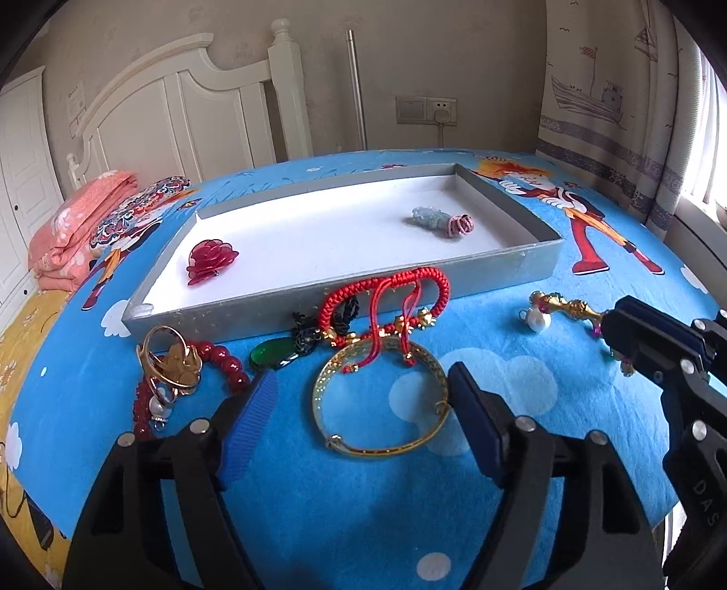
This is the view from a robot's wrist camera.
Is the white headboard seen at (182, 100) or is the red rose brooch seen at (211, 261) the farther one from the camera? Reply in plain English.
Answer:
Looks like the white headboard.
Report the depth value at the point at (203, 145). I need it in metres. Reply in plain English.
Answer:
Approximately 0.759 metres.
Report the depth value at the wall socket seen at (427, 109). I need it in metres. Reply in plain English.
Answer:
Close to 0.661 metres.
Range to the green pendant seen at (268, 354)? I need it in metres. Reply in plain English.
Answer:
Roughly 0.138 metres from the viewpoint.
